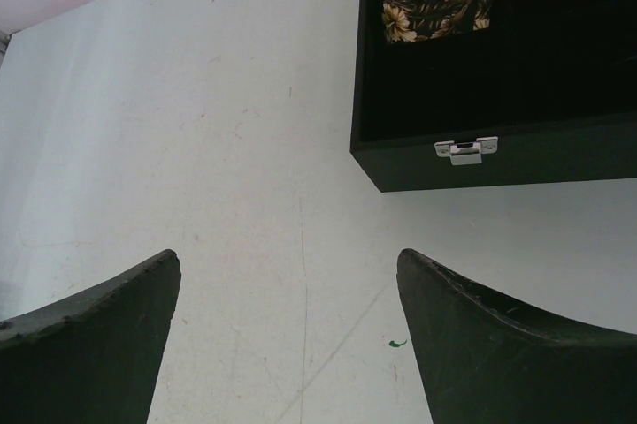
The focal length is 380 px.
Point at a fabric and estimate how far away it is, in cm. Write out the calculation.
Position in the image: (418, 19)
Edge pixels: (383, 21), (489, 21)
Apparent span = 489 − 383 = 106 px
Real span ≈ 6.6 cm
Distance from the camera = focal length × real span ÷ apparent span = 380 × 6.6 ÷ 106 = 23.7 cm
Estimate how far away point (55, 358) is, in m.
0.072
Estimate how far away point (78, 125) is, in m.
0.518
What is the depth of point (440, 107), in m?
0.248
